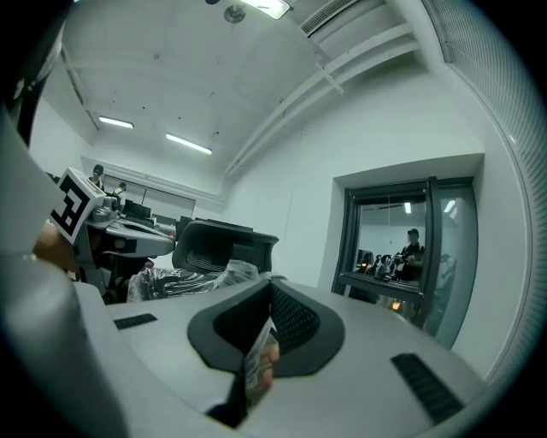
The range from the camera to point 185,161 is 326 centimeters.
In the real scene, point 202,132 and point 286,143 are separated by 239 centimeters, point to point.
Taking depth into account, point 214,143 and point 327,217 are 363 centimeters apart.
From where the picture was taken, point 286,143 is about 199 centimeters away.
